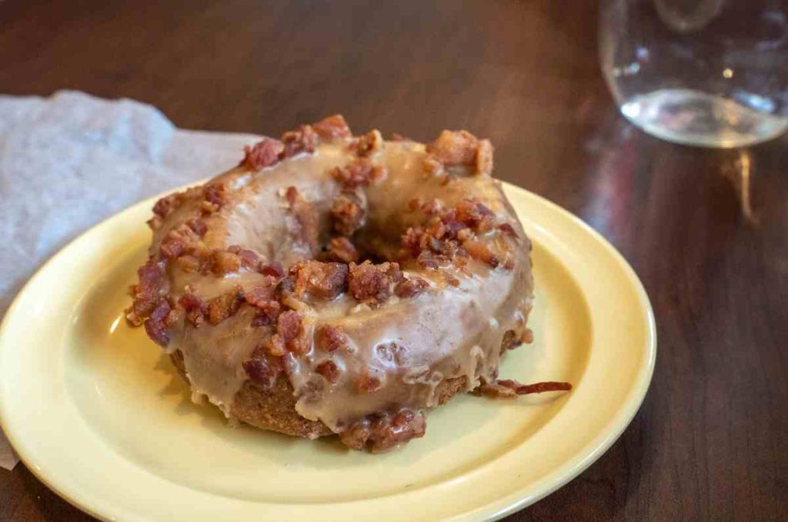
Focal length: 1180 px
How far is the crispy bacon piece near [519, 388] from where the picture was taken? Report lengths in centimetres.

29.3

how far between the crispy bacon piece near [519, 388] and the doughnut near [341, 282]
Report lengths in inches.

2.1

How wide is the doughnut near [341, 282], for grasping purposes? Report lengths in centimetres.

9.7

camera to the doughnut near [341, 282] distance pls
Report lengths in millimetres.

279

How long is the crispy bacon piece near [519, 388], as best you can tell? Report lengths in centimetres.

2.5

